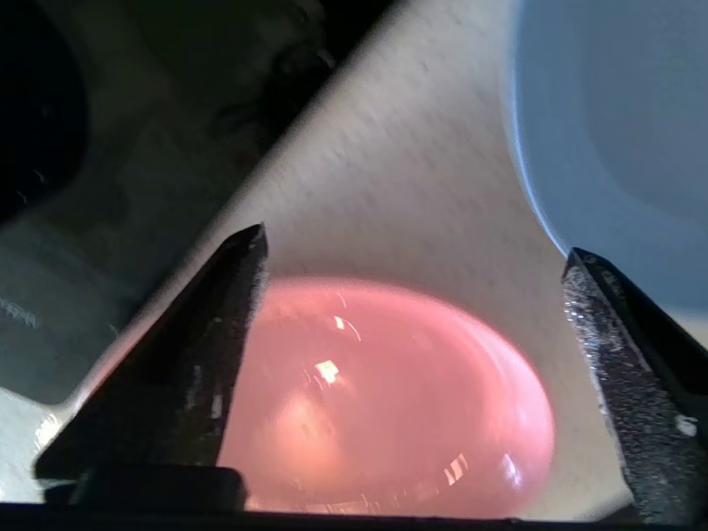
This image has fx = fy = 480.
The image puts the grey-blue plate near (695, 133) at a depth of 17.1 cm.
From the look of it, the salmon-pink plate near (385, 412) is 23.6 cm from the camera.
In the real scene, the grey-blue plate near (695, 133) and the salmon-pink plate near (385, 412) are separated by 17.6 cm, point to point.
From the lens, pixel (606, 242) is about 18.1 cm away.
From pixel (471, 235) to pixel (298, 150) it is 7.3 cm.
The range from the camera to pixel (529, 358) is 22.1 cm.
